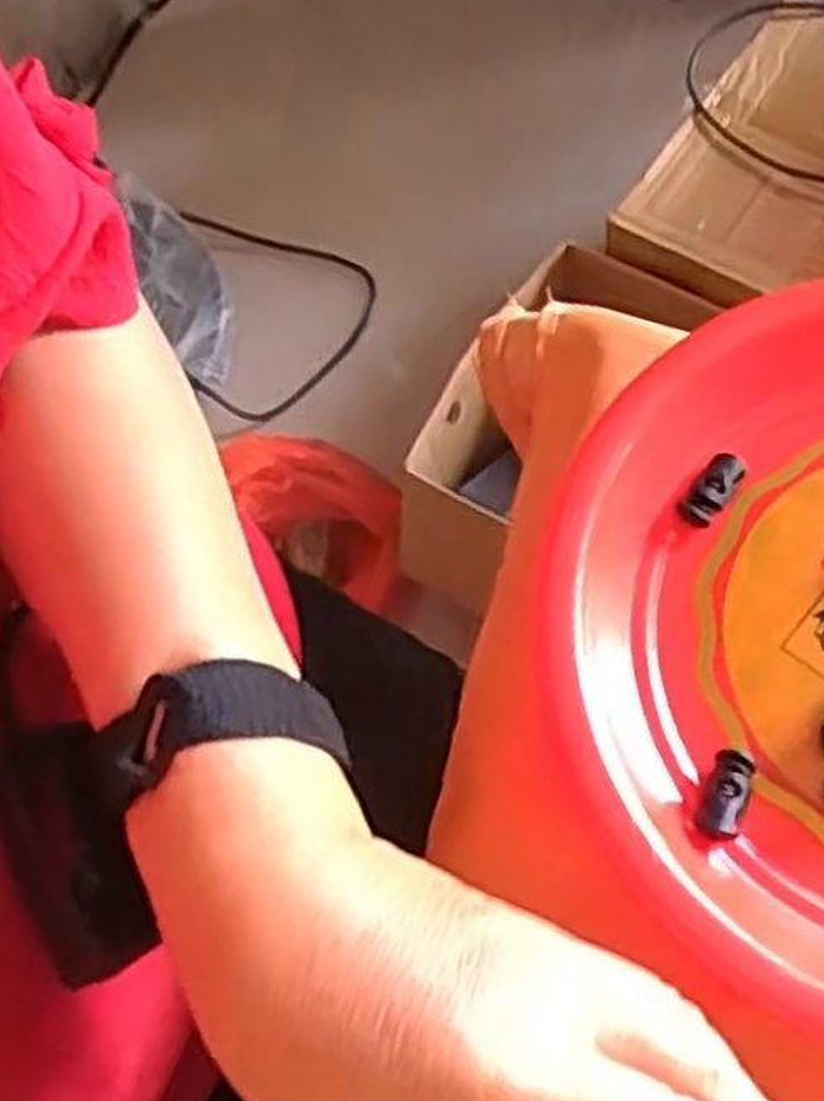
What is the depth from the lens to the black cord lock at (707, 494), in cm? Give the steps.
Edge pixels: (737, 456), (687, 523)
Physical span across the line of sight ≈ 2.9 cm
Span in pixels = √((737 − 687)² + (523 − 456)²) = 84 px
Focal length ≈ 1140 px
Depth = focal length × physical span / span in pixels = 1140 × 2.9 / 84 = 39.4 cm
